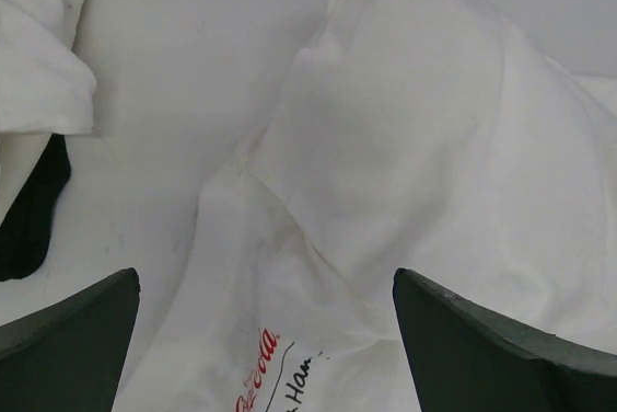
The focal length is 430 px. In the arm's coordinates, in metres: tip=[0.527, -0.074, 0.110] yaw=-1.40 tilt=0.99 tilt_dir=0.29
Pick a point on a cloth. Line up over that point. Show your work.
Cloth: pixel (10, 252)
Spot straight below the gripper: (292, 275)
Error right in the picture: about -0.164 m
Error up in the picture: about 0.013 m
Picture right, in the arm's axes = (cos(yaw), sin(yaw)) = (cos(-1.40), sin(-1.40)) = (0.170, -0.985)
Picture up, in the arm's axes = (-sin(yaw), cos(yaw)) = (0.985, 0.170)
Move = error right * picture right + error up * picture up = -0.164 * (0.170, -0.985) + 0.013 * (0.985, 0.170) = (-0.015, 0.164) m
Goal = tip + move = (0.527, -0.074) + (-0.015, 0.164) = (0.512, 0.090) m
Distance to move = sqrt((-0.015)^2 + 0.164^2) = 0.165 m
Lined up before the move (within 0.02 m)? 0.165 >= 0.02, so no
